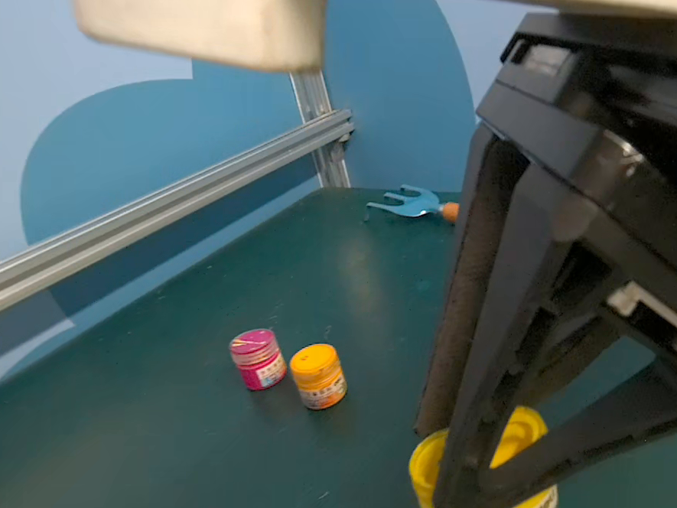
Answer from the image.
Input: Compute the depth difference, the point at [151, 144] minus the point at [206, 423].
Output: 24.6 cm
Input: Compute the depth difference, the point at [356, 183] minus the point at [280, 365].
Output: 39.5 cm
Input: Compute the depth difference, the point at [222, 370] minus the point at [620, 286].
Output: 36.0 cm
Input: Say the depth of the point at [207, 223].
Output: 66.9 cm
